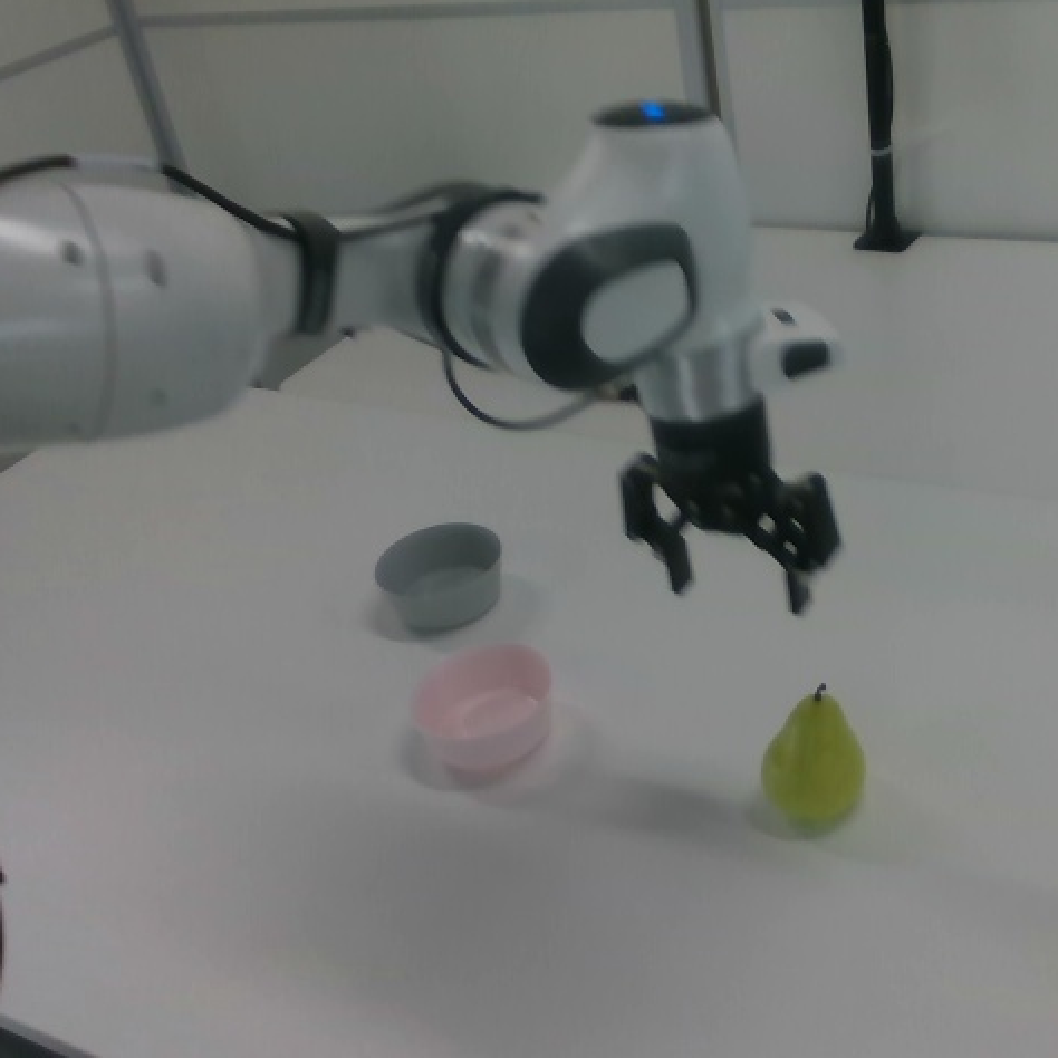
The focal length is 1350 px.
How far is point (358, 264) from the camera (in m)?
0.739
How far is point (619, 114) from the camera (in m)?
0.727
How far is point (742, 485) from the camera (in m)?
0.863
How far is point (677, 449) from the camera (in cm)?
83.5
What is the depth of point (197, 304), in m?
0.556
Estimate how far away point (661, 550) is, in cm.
93.1
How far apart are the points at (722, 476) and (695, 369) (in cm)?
8.0
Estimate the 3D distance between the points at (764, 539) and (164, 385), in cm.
41.7
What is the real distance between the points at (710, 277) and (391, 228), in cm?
18.0
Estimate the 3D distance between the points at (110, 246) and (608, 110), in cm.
29.7
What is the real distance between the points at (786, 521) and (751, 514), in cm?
3.0
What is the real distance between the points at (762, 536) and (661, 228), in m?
0.230
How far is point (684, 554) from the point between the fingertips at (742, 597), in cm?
5.1
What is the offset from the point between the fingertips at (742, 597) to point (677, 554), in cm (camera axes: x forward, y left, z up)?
0.0, 4.5, 2.9
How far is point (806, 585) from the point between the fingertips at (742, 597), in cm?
6.2
